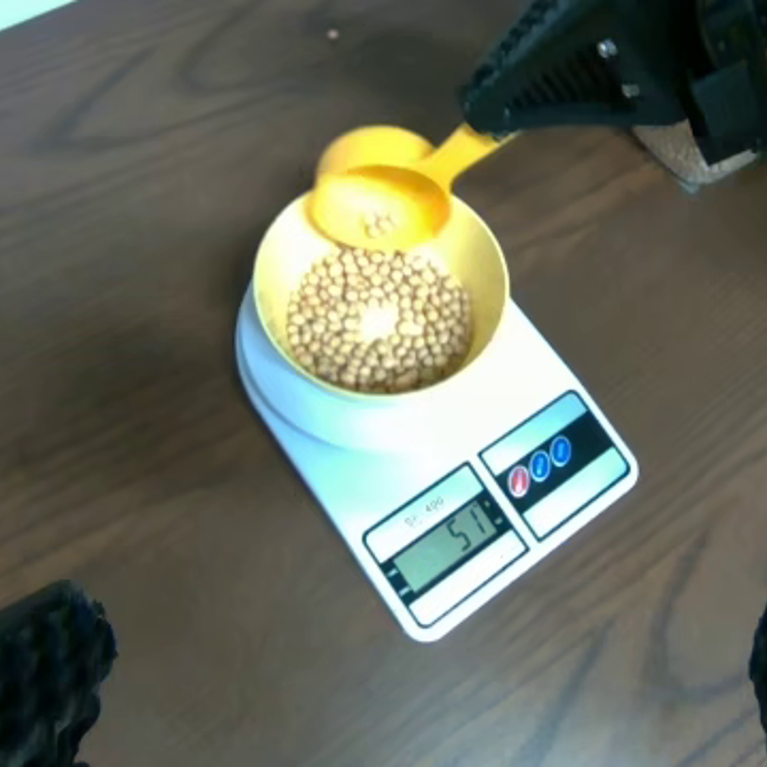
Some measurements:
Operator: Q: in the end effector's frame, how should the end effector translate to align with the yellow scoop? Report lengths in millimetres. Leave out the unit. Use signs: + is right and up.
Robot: -25, 13
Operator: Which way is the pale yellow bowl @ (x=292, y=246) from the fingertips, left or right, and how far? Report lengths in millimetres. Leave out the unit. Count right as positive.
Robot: -71
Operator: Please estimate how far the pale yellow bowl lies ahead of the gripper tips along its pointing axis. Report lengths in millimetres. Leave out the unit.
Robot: 262
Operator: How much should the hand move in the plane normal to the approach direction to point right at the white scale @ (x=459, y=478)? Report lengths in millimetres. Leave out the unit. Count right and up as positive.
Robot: 11, -128
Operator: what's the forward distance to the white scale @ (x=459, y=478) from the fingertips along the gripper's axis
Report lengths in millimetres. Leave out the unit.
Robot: 228
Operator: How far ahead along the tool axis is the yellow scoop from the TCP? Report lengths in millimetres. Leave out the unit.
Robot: 254
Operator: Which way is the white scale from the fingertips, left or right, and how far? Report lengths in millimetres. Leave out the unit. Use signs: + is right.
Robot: 11
